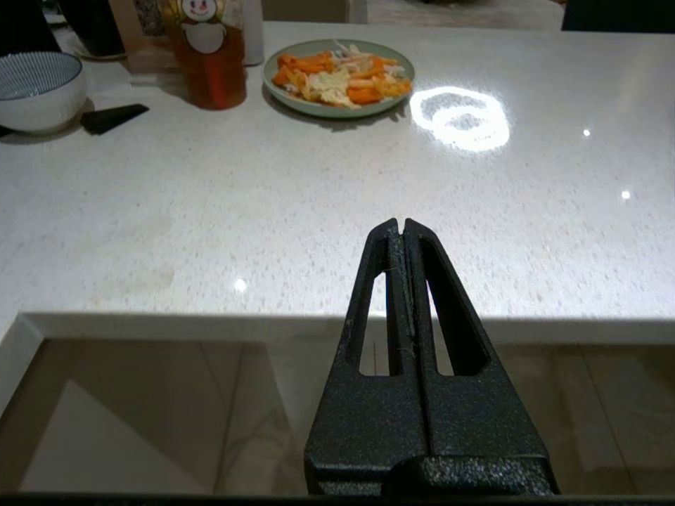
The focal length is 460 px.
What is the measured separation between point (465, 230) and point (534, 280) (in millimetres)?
78

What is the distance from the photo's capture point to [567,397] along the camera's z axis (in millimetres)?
1218

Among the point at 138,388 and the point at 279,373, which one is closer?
the point at 138,388

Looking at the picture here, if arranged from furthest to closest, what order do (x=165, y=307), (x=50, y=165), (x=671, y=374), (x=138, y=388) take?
(x=671, y=374)
(x=138, y=388)
(x=50, y=165)
(x=165, y=307)

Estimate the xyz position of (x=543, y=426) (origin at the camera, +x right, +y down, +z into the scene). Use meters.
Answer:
(0.544, 0.460, 1.162)

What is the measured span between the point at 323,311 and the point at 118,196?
249 millimetres

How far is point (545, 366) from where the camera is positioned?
1.29 meters

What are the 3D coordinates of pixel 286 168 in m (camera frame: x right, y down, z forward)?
(-0.053, -0.089, 0.490)

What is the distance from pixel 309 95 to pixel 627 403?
4.021 feet

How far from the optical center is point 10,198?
459 mm

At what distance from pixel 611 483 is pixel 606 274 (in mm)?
968

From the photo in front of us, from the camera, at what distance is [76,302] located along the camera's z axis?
0.37 m

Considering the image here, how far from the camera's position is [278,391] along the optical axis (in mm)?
1249

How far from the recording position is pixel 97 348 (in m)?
0.51

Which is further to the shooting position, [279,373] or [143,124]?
[279,373]

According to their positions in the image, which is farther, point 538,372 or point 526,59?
point 538,372

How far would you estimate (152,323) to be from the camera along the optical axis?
369mm

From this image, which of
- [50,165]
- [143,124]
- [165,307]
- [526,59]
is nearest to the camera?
[165,307]

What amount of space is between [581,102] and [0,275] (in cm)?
68.0

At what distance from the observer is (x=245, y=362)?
131.1 centimetres

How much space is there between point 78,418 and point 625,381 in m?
1.35

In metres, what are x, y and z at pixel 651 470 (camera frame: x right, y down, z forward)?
(0.783, 0.543, 1.076)

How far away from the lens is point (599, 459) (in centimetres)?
109.8
